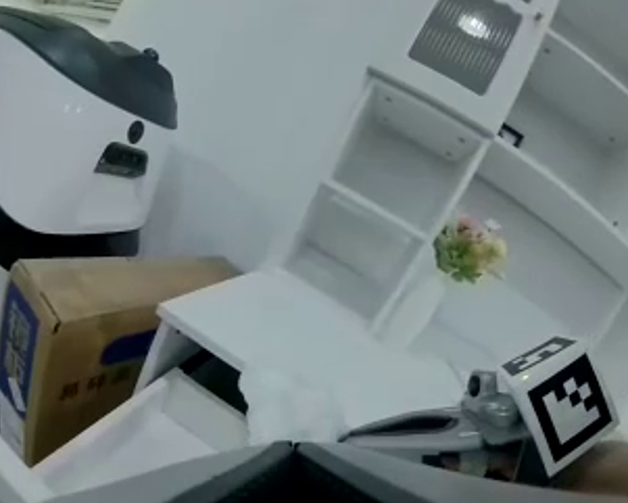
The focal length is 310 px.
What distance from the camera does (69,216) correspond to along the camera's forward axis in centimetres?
56.0

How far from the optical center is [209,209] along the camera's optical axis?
103.8cm

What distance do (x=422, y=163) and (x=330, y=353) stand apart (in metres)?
0.644

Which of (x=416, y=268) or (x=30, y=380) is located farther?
(x=416, y=268)

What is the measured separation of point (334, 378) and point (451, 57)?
70.1 cm

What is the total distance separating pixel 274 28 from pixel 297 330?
3.307ft

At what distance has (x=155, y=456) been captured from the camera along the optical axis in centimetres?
35.7

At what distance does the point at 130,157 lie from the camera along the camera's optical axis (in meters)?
0.671

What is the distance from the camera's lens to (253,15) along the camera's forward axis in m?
0.978

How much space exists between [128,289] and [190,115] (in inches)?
30.26

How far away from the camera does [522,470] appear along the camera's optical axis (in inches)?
6.29

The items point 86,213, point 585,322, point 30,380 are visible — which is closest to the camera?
point 30,380

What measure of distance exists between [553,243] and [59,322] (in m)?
1.195

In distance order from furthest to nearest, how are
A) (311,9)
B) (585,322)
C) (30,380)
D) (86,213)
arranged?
(311,9), (585,322), (86,213), (30,380)

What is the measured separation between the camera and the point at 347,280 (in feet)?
3.083

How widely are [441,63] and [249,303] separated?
646mm

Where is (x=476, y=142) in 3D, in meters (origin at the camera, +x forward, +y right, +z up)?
(0.661, 0.363, 0.249)

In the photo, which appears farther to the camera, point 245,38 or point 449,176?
point 245,38

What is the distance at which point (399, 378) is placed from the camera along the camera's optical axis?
1.826 ft

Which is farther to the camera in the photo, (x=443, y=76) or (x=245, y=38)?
(x=245, y=38)

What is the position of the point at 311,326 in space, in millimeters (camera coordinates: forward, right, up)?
(573, -3, -140)

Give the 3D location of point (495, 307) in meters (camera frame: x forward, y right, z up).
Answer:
(0.886, 0.558, -0.161)

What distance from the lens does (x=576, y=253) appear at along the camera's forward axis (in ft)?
2.737
